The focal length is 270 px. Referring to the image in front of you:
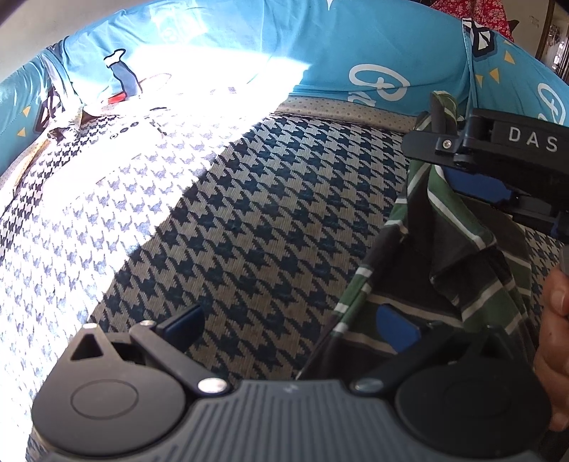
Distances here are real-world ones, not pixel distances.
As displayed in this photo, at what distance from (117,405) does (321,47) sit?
1.215 feet

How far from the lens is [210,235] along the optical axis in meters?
0.20

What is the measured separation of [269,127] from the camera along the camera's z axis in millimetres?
278

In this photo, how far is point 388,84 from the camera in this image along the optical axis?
0.28 metres

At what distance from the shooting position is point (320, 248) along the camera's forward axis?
0.657ft

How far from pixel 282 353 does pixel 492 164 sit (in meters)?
0.16

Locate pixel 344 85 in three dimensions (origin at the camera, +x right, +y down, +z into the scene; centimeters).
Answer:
(7.0, -20.8, 29.3)

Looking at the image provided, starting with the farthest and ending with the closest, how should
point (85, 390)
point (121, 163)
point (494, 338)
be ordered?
point (121, 163)
point (494, 338)
point (85, 390)

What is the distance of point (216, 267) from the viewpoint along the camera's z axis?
189mm

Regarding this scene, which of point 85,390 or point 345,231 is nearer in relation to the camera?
point 85,390

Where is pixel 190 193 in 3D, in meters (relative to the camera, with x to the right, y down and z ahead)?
(-0.089, -0.046, 0.222)

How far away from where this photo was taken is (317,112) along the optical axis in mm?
291

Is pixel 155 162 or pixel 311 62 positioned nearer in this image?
pixel 155 162

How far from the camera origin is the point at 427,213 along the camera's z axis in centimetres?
20.4

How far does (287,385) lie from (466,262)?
0.18 meters

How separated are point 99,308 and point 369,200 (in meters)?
0.24

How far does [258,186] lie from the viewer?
23.0 centimetres

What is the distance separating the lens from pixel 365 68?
10.75 inches

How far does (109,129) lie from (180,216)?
0.731ft

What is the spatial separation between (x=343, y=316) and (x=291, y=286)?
0.04 meters

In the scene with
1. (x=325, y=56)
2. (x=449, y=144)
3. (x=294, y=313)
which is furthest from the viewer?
(x=325, y=56)

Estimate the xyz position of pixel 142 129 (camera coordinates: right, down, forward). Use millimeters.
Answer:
(-188, -147, 275)

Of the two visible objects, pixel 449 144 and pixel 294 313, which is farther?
pixel 294 313
